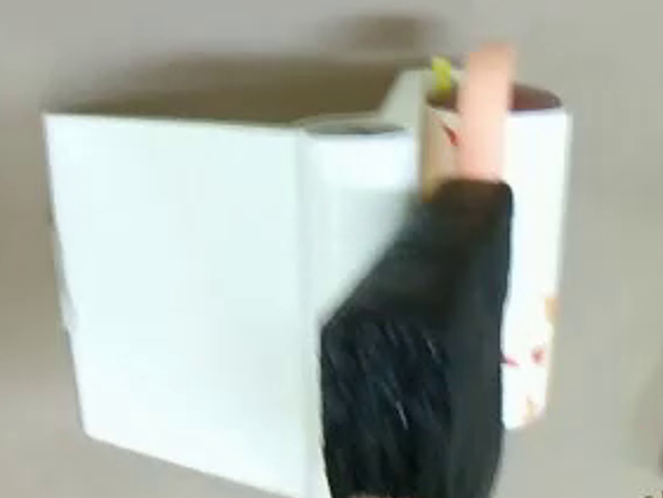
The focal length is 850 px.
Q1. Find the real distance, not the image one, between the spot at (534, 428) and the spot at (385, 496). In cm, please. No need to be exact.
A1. 24 centimeters

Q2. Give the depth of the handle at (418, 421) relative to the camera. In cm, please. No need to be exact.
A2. 13 centimeters

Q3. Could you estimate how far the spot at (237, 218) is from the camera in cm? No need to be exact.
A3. 21 centimeters

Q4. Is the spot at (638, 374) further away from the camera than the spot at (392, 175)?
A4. yep

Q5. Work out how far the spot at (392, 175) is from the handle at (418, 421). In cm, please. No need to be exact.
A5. 6 centimeters

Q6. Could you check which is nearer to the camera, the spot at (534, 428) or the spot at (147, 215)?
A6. the spot at (147, 215)

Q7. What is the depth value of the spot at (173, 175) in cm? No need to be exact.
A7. 21 centimeters

